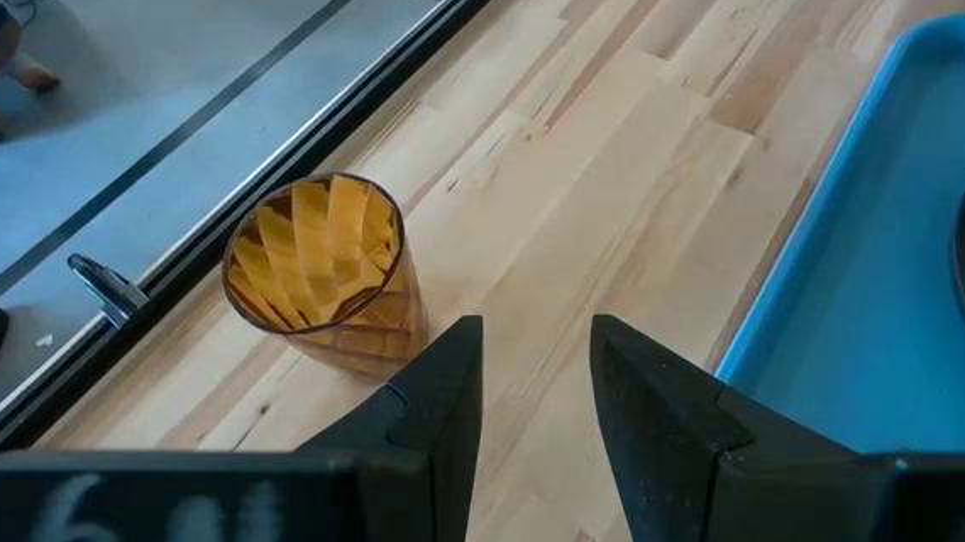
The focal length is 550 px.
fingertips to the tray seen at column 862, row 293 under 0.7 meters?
Yes.
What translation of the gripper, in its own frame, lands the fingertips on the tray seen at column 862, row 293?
Right by 0.215 meters, down by 0.085 meters, forward by 0.208 meters.
